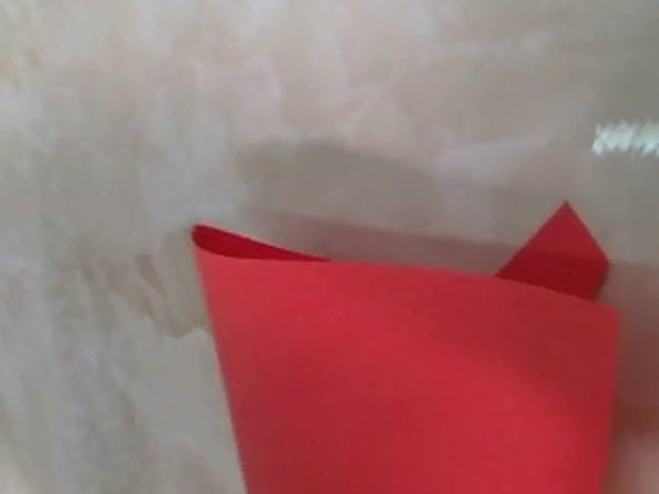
Let me know the depth of the spot at (360, 106).

14.5 centimetres

What's the range from the camera to the spot at (539, 177)?

11.9 centimetres

I need the actual distance from the spot at (233, 133) to the spot at (226, 338), not the on-screen one.

4.0 centimetres

Does the spot at (356, 213) fall at a range of less than 9 centimetres from the camera? (yes/no)

no

What's the distance from my viewpoint to the spot at (206, 349)?

19.9 centimetres

